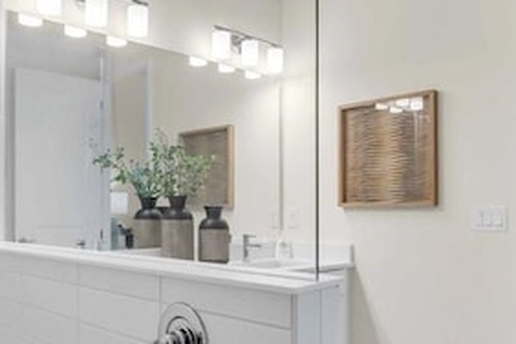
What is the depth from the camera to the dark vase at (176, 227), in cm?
138.0
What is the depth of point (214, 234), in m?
1.34
